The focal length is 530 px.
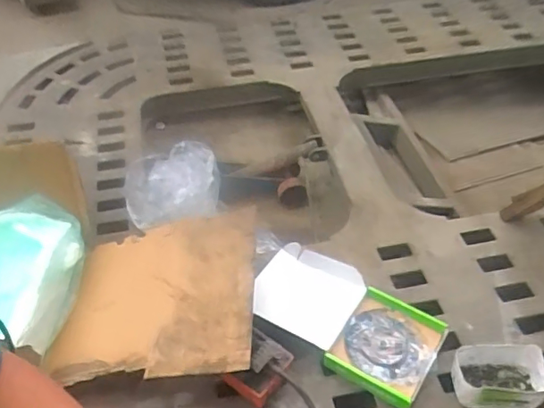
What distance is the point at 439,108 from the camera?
2588mm

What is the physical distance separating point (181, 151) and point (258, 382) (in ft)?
2.692

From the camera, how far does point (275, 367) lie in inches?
50.22

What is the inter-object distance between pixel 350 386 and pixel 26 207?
42.47 inches

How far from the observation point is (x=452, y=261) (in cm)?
162.7

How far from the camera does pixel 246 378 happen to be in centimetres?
129.6

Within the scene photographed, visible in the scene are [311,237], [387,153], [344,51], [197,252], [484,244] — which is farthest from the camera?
[344,51]

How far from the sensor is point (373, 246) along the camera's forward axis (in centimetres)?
166.4

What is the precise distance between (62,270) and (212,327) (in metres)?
0.515

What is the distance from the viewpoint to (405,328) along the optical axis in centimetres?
147.3

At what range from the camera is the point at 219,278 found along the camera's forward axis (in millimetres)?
1392

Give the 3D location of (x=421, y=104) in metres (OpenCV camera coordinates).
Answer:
(0.713, -0.480, 2.563)

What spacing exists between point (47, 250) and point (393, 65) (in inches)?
64.32

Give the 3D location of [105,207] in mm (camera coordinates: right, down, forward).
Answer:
(-582, 12, 1853)

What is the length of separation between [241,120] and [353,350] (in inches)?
56.91

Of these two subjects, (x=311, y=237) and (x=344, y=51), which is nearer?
(x=311, y=237)

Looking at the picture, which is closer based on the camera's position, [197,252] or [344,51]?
[197,252]

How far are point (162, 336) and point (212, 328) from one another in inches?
5.36

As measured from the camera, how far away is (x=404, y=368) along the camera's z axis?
137.3cm

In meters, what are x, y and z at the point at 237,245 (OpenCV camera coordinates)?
(-0.094, 0.109, 1.427)

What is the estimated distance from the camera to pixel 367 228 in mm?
1758

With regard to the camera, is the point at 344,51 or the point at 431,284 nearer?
the point at 431,284

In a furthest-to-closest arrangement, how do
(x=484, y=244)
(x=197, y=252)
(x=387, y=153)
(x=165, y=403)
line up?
1. (x=387, y=153)
2. (x=484, y=244)
3. (x=197, y=252)
4. (x=165, y=403)
